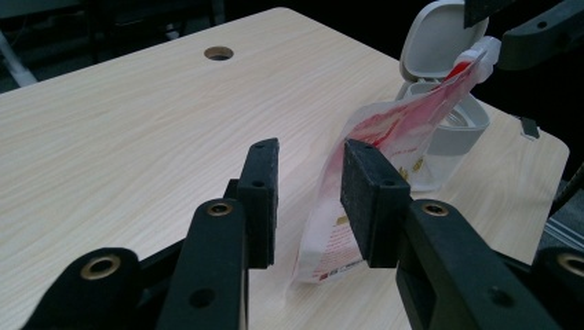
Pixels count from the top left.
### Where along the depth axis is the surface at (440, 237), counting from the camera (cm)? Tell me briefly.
The distance between the lens and the surface at (440, 237) is 6.3 centimeters.

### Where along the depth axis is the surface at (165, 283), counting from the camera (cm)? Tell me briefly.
The distance between the lens and the surface at (165, 283) is 6.8 centimeters.

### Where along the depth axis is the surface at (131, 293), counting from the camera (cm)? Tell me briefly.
The distance between the lens and the surface at (131, 293) is 5.7 centimeters.

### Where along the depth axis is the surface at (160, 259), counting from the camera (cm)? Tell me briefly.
The distance between the lens and the surface at (160, 259) is 7.0 centimeters.

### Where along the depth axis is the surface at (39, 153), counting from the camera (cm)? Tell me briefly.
The distance between the lens and the surface at (39, 153) is 32.8 centimeters.

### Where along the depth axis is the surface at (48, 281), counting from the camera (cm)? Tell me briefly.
The distance between the lens and the surface at (48, 281) is 24.4 centimeters.

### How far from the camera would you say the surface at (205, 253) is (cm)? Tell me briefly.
Seen from the camera, the surface at (205, 253) lies at a depth of 6.0 centimeters.

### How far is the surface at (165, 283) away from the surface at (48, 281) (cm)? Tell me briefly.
The surface at (48, 281) lies at a distance from the surface at (165, 283) of about 25.5 centimeters.

